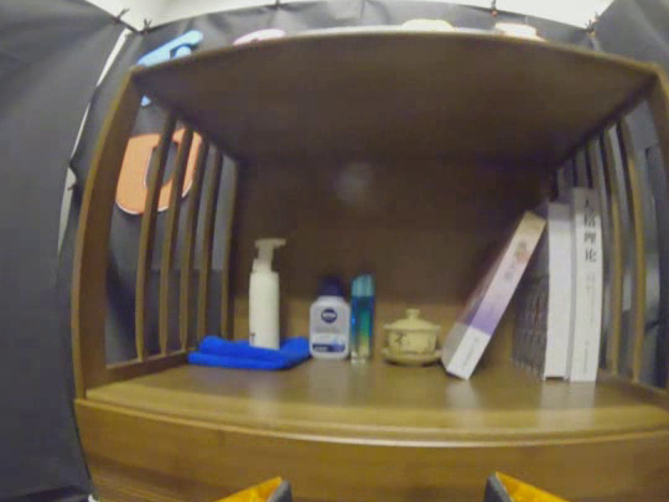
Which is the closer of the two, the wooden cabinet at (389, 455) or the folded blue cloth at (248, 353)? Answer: The nearer one is the wooden cabinet.
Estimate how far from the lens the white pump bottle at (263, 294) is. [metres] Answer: Maybe 0.563 metres.
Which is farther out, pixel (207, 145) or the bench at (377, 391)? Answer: Pixel (207, 145) is the more distant one.
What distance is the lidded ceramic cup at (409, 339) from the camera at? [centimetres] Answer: 52.2 centimetres or so.
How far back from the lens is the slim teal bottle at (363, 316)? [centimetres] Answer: About 57.5 centimetres.
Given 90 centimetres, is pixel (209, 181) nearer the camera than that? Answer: Yes.
